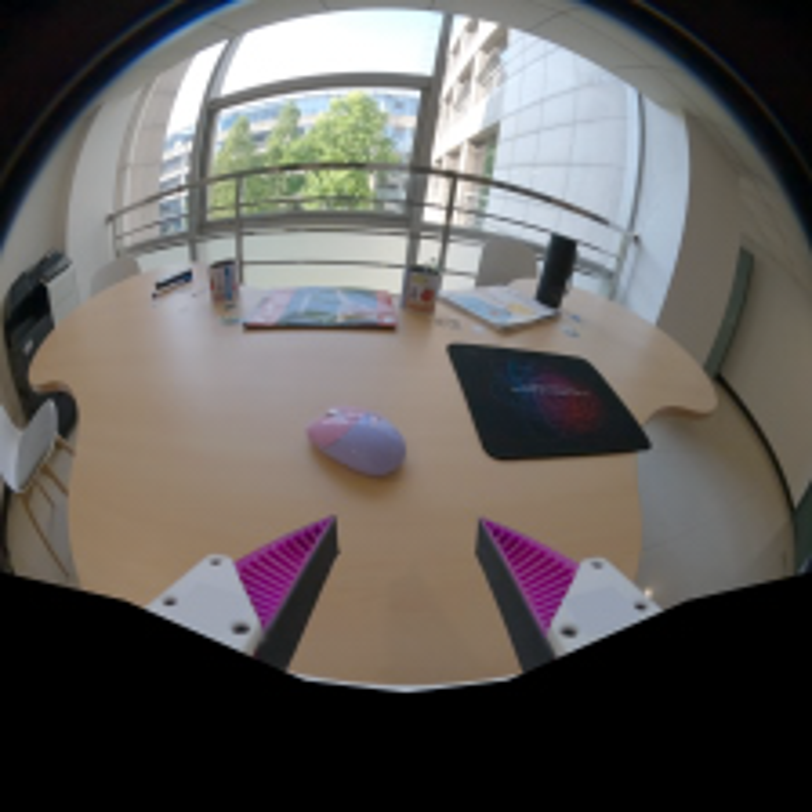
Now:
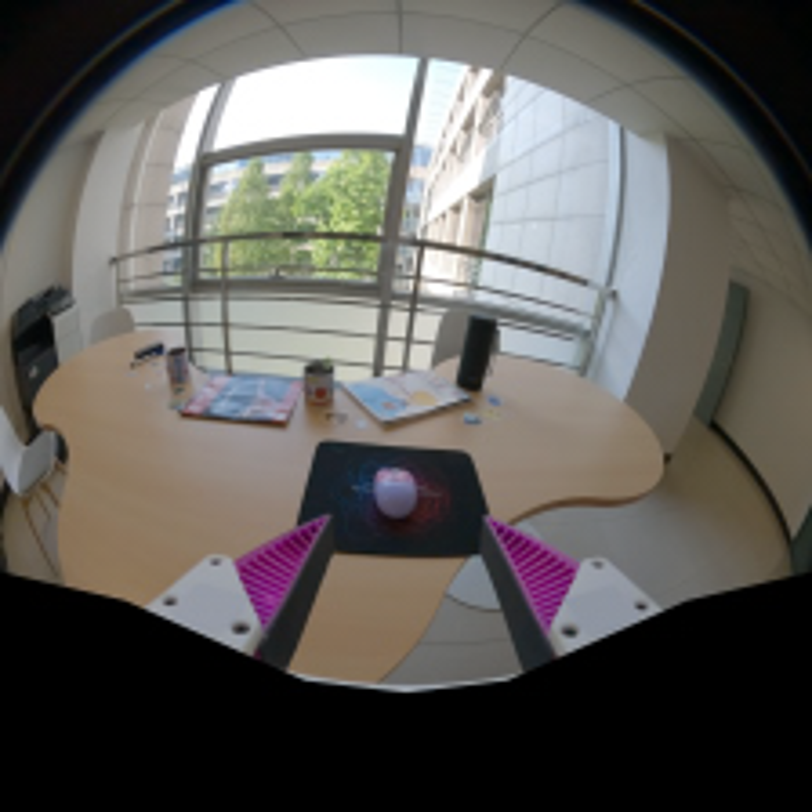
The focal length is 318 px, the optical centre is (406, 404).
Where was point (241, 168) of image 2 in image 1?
[249, 110]
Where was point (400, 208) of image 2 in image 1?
[429, 142]
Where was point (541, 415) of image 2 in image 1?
[617, 335]
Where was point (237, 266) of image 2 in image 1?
[250, 204]
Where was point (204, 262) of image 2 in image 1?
[213, 203]
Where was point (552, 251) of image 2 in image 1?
[570, 194]
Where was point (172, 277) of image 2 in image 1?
[175, 223]
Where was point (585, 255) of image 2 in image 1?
[604, 200]
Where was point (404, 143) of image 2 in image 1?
[433, 81]
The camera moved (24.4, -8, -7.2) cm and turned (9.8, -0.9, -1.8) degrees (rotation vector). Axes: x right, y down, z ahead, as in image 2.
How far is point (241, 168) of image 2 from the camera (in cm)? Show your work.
In image 1: (249, 110)
Lens distortion: too large to triangulate
Depth by eye ~ 148.2 cm
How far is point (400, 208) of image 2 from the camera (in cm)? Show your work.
In image 1: (429, 142)
Lens distortion: too large to triangulate
Depth by eye ~ 167.9 cm
